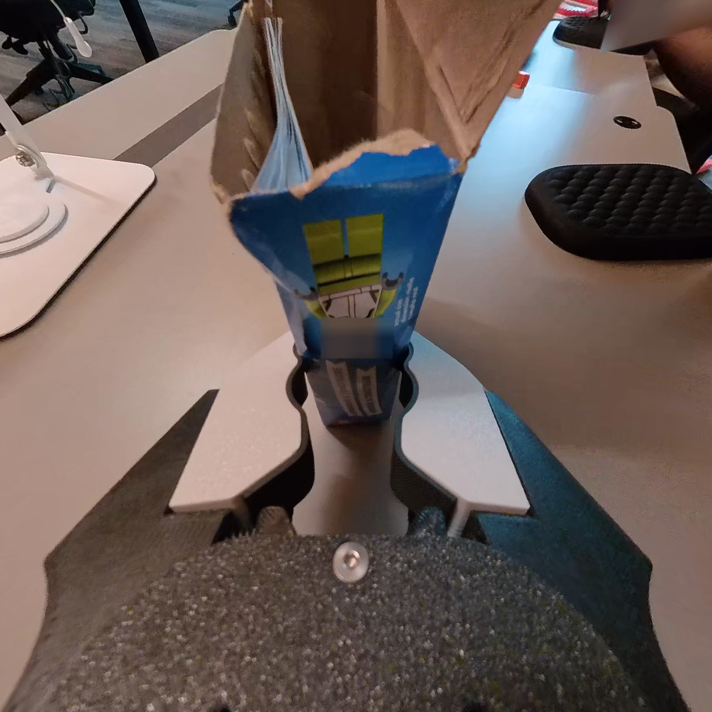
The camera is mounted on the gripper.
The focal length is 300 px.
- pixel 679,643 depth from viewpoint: 0.142 m
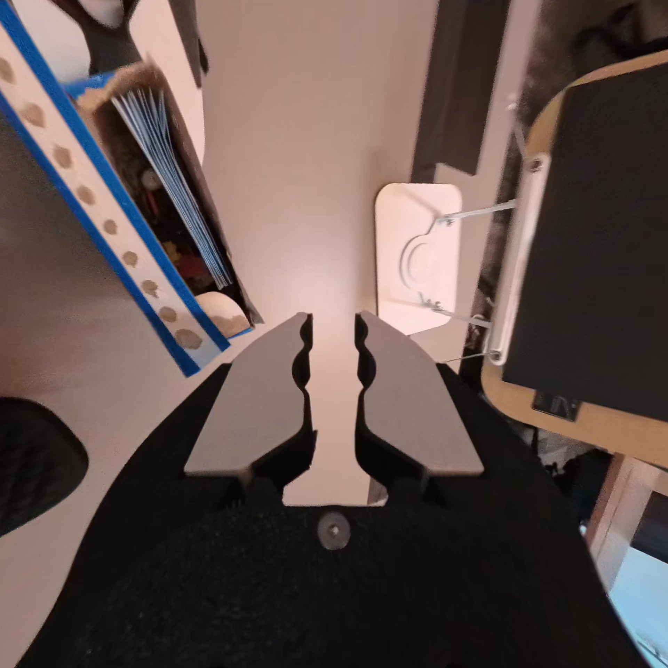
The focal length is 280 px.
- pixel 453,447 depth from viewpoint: 0.068 m
